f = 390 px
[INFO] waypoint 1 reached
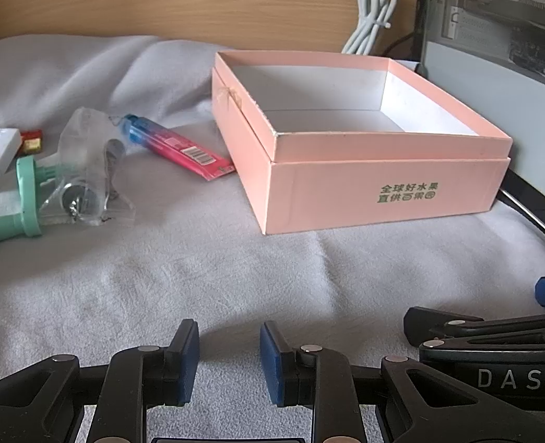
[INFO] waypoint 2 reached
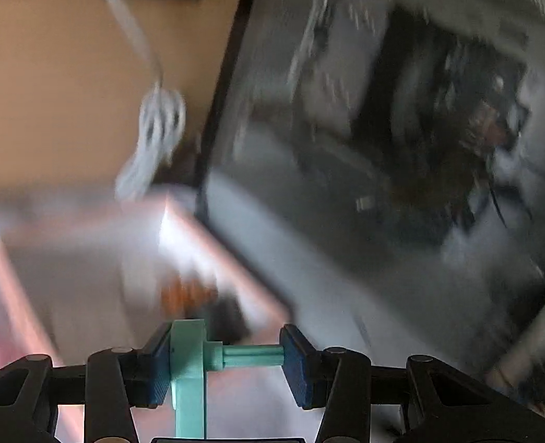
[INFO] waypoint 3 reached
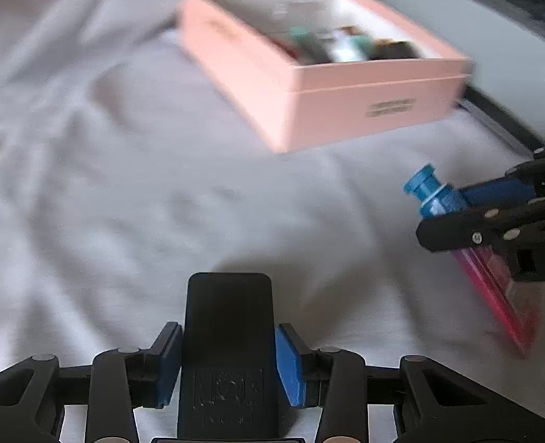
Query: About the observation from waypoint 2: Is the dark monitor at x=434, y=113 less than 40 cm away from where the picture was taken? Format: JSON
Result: {"value": true}
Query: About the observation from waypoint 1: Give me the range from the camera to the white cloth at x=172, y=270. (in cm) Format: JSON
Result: {"value_cm": 20}
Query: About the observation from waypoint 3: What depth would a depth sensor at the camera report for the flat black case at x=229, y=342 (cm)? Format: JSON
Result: {"value_cm": 14}
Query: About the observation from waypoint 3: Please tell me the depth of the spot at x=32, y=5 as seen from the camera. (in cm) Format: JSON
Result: {"value_cm": 28}
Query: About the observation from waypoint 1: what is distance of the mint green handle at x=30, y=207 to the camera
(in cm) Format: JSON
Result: {"value_cm": 21}
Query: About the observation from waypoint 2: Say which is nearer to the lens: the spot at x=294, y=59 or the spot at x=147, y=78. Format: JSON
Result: {"value": "spot at x=294, y=59"}
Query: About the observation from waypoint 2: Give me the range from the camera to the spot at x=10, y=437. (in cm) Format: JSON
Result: {"value_cm": 5}
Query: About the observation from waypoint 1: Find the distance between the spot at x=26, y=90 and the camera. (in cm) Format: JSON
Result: {"value_cm": 31}
